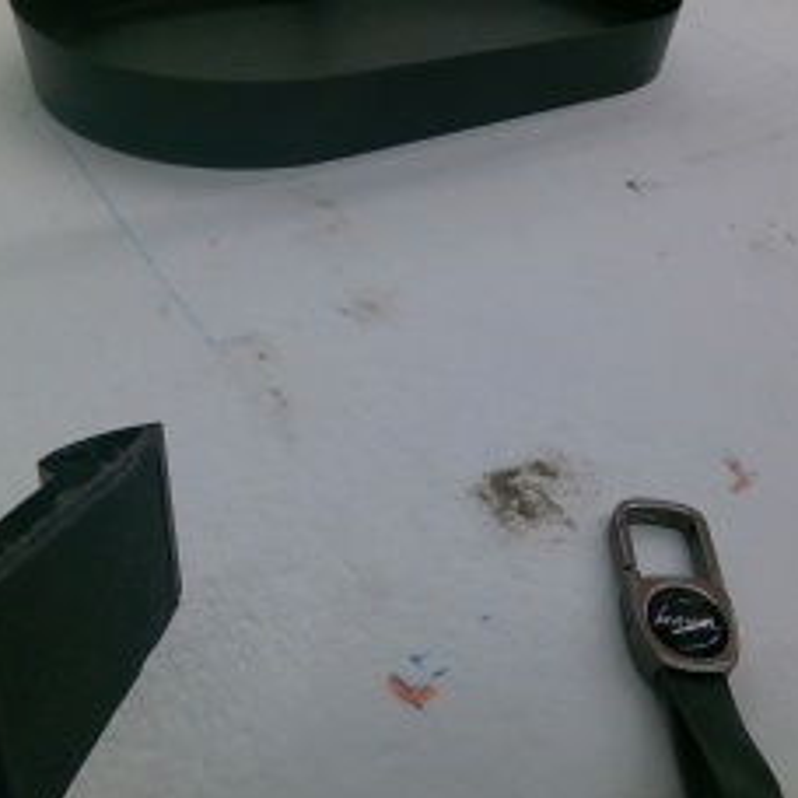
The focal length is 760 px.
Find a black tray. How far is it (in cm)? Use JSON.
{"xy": [208, 82], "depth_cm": 23.4}
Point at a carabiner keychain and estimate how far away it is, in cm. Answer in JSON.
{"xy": [673, 607], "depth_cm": 15.0}
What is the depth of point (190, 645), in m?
0.142
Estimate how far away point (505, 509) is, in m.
0.172
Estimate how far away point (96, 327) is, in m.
0.198
